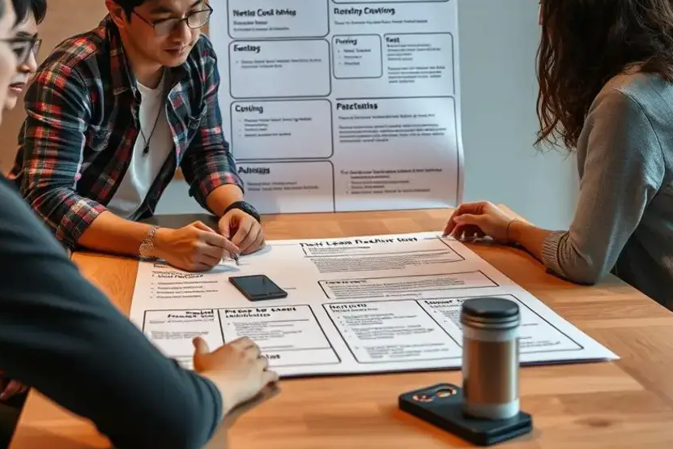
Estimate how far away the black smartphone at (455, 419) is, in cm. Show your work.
Opposite edges: (407, 392), (521, 436)
Real size across the view: about 14.8 cm
Size in pixels = sqrt((521 - 407)^2 + (436 - 392)^2) = 122 px
Focal length: about 1040 px
Depth = focal length * real size / size in pixels = 1040 * 14.8 / 122 = 126.2 cm
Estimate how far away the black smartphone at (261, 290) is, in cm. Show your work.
Opposite edges: (228, 278), (287, 296)
Real size across the view: about 10.7 cm
Size in pixels = sqrt((287 - 228)^2 + (296 - 278)^2) = 62 px
Depth = focal length * real size / size in pixels = 1040 * 10.7 / 62 = 179.5 cm
